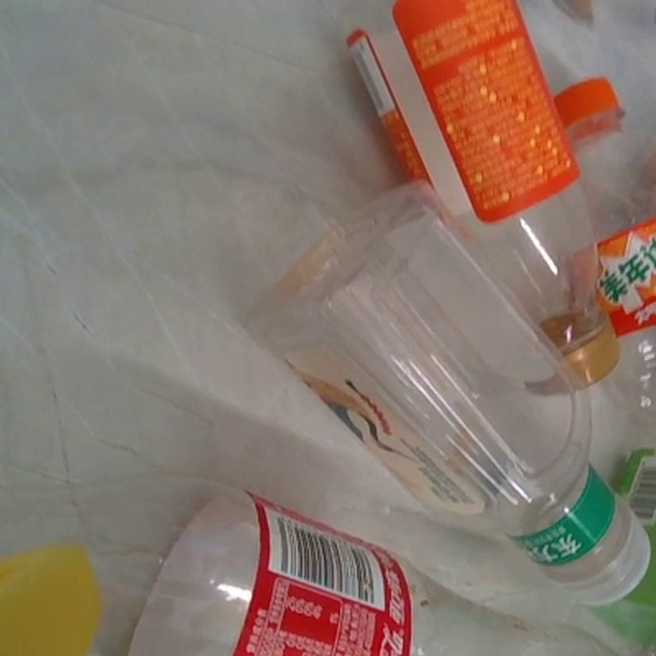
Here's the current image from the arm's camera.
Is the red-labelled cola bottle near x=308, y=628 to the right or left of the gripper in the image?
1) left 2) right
1
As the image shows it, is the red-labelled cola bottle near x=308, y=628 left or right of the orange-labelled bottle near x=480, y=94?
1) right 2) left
2
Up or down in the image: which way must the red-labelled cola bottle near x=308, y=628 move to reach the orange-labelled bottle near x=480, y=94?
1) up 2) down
1
